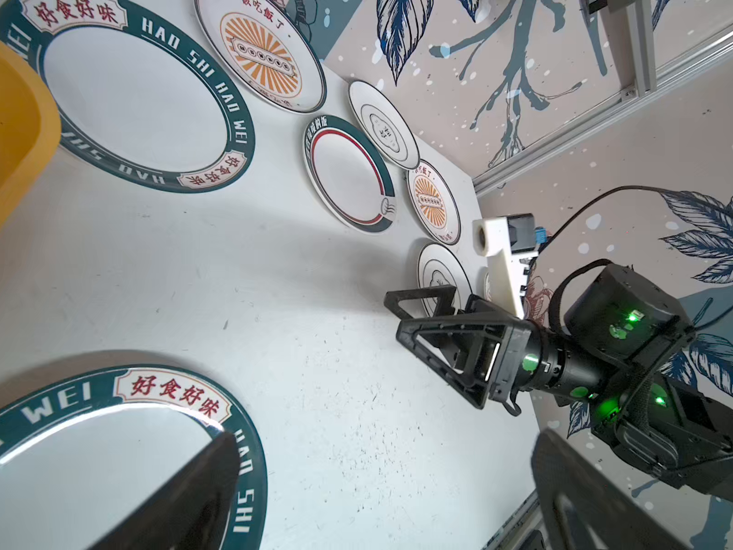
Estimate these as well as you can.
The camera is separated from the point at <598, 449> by 639mm.
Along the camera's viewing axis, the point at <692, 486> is 234mm out.
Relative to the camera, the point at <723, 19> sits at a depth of 531mm.
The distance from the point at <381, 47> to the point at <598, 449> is 866mm.
